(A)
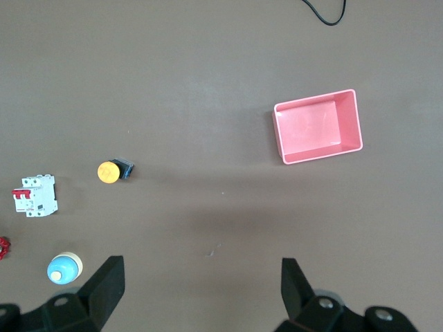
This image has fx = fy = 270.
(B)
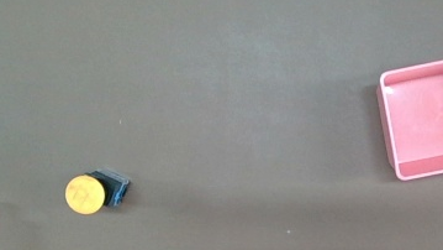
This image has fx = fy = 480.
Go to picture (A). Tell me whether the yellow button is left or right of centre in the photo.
left

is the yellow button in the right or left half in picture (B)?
left

